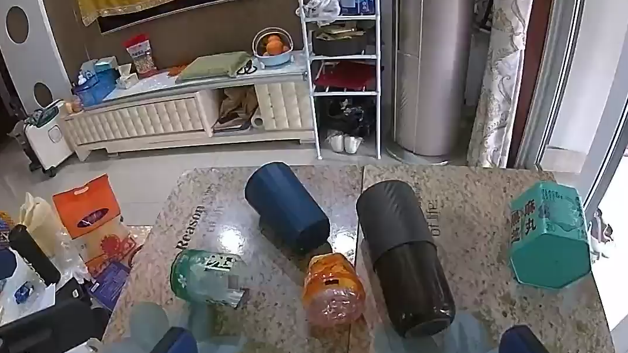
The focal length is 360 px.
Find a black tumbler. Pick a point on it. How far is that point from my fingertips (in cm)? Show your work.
Where the fingertips would meet: at (353, 324), depth: about 12.9 cm
Black tumbler: at (416, 293), depth: about 34.5 cm
Ahead = object depth - fingertip depth = 34.5 - 12.9 = 21.6 cm
Right of the fingertips: about 6.4 cm
Down from the fingertips: about 3.0 cm
Total distance = sqrt(ahead^2 + right^2 + down^2) = sqrt(21.6^2 + 6.4^2 + 3.0^2) = 22.7 cm
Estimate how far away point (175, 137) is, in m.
1.893
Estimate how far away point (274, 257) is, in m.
0.462
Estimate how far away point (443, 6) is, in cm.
122.0
